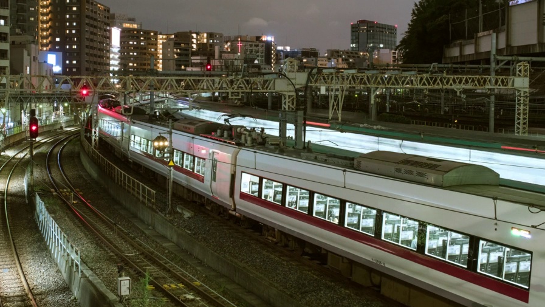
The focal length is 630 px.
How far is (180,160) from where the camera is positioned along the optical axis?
25.1m

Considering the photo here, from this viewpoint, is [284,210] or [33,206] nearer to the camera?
[284,210]

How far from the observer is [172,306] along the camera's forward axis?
1472cm

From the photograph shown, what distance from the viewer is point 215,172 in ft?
69.6

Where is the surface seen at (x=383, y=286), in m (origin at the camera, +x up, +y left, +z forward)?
(-2.92, -2.43, 13.93)

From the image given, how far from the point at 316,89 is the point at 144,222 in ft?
77.4

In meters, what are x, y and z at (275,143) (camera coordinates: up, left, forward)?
(0.32, -0.09, 20.71)

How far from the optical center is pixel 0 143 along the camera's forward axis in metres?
47.3

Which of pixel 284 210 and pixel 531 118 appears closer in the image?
pixel 284 210

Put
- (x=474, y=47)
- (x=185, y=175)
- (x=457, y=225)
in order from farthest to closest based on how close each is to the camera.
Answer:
(x=474, y=47) > (x=185, y=175) > (x=457, y=225)

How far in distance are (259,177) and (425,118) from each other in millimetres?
36790

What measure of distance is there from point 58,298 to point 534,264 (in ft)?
38.4

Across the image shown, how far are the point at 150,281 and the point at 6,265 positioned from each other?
18.6ft

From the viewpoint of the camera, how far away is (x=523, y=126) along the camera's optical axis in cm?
3565

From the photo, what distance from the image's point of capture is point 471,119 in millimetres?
46641

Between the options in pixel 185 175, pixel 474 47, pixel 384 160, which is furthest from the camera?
pixel 474 47

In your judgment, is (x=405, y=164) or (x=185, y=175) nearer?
(x=405, y=164)

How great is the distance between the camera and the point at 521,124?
32.9 metres

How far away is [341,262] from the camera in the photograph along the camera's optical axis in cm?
1527

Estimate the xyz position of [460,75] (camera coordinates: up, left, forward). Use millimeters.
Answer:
(4189, -10094, 34331)

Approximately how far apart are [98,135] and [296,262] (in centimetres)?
2835

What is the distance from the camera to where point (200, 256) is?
18.5 m

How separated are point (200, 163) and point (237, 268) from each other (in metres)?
7.30
